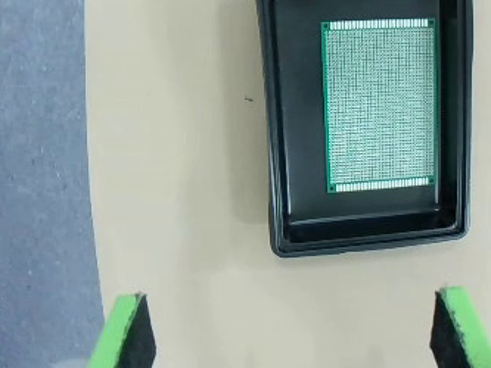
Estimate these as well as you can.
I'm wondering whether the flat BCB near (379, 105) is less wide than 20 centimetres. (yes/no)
Yes.
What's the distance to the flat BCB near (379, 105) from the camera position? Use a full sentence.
Relative to the camera, the flat BCB near (379, 105) sits at a depth of 36.0 centimetres.
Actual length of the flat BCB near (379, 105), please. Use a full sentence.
The physical length of the flat BCB near (379, 105) comes to roughly 11.9 centimetres.
